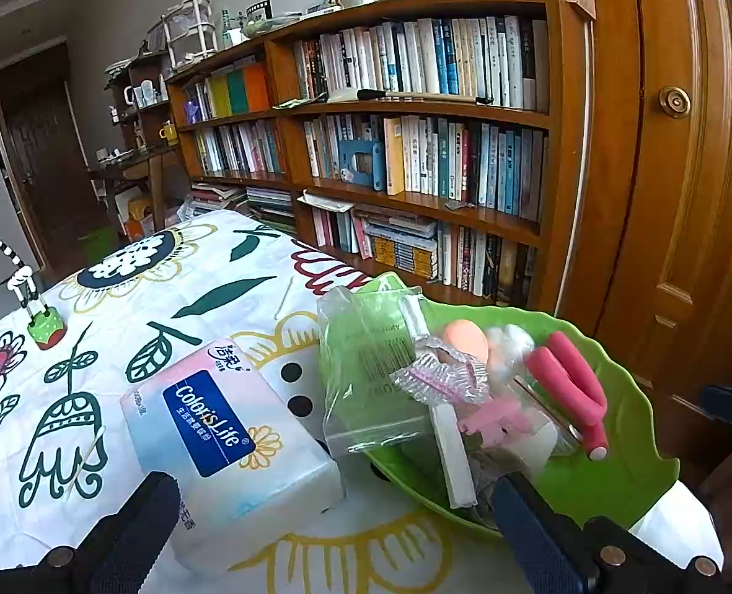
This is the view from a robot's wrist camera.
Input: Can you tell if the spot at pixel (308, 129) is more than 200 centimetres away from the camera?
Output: No
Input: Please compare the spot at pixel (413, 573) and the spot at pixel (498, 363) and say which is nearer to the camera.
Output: The spot at pixel (413, 573)
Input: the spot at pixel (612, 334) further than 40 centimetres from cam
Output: Yes
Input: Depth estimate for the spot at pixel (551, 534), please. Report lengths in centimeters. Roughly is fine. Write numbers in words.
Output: Seven centimetres
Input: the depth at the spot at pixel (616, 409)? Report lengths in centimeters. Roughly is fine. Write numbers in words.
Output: Twenty centimetres
